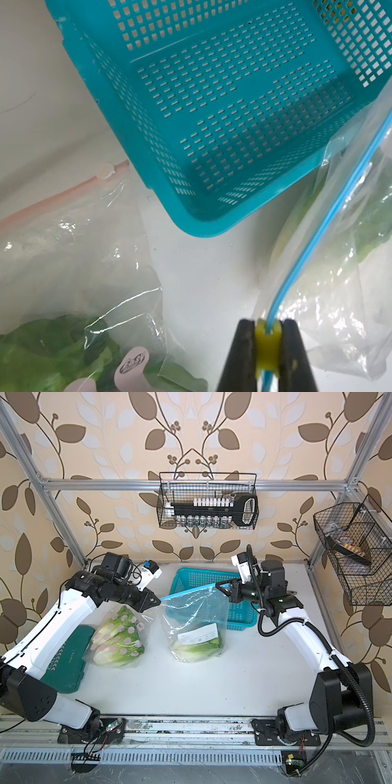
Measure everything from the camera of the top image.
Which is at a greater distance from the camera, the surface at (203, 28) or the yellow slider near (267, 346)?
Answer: surface at (203, 28)
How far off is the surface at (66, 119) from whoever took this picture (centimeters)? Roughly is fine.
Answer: 36
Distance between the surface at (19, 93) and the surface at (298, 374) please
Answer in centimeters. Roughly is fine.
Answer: 40
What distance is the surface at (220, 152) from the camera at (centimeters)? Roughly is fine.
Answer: 35
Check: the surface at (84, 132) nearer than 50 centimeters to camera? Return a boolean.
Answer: true
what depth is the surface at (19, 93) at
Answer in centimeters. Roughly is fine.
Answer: 36
